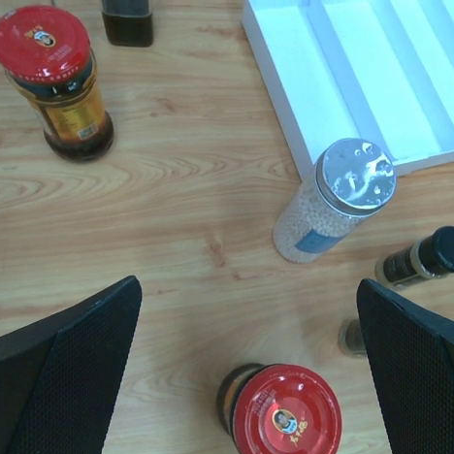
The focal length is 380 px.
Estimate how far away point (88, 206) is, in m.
0.377
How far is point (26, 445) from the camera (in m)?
0.075
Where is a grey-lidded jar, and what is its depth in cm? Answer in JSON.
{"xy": [351, 183], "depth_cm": 26.3}
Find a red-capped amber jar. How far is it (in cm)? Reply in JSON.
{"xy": [41, 43], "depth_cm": 26.9}
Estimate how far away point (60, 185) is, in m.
0.378
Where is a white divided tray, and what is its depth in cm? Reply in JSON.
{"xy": [433, 80], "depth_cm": 50.6}
